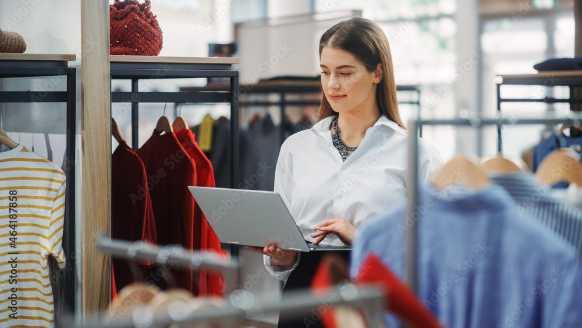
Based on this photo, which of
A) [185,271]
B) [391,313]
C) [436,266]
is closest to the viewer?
[391,313]

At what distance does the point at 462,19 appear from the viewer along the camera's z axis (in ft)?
15.8

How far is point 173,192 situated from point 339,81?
91 centimetres

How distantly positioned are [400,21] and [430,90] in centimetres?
74

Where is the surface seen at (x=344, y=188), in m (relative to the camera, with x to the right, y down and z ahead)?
(0.17, 0.08, 1.66)

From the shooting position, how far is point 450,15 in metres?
4.91

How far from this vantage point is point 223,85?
3.95 m

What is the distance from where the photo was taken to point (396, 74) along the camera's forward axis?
5.14 metres

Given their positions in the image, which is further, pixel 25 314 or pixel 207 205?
pixel 25 314

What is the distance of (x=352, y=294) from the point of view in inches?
25.9

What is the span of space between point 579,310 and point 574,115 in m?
0.31

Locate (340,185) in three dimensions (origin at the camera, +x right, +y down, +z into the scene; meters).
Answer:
(0.16, 0.07, 1.67)

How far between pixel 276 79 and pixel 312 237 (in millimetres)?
2277

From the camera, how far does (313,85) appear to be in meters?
3.58

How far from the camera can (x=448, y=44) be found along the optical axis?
492 cm

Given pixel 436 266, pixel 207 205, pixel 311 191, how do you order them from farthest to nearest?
1. pixel 311 191
2. pixel 207 205
3. pixel 436 266

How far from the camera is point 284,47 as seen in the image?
5086 millimetres

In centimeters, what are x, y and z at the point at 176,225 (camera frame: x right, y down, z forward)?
(-47, 25, 216)

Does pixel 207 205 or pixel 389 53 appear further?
pixel 389 53

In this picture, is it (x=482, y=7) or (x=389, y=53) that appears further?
(x=482, y=7)

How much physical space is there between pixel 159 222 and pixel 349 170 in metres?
0.93

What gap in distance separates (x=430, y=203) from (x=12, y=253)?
1649mm

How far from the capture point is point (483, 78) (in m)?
4.73
